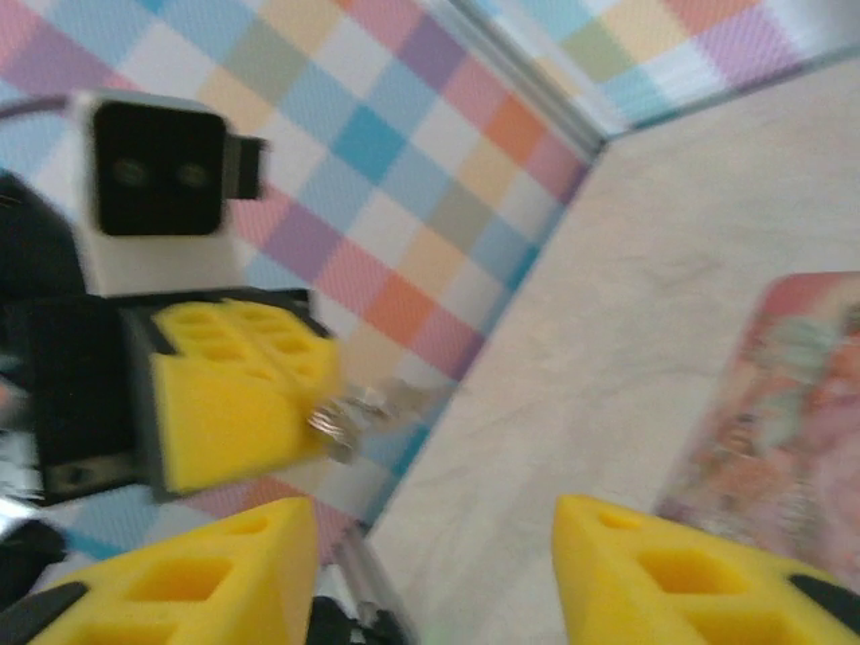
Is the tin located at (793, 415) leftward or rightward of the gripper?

Right

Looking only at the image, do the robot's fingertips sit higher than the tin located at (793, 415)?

No

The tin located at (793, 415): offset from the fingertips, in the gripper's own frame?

Right: 19.0 cm / down: 9.0 cm / forward: 15.6 cm

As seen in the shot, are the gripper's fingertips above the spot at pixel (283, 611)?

Yes

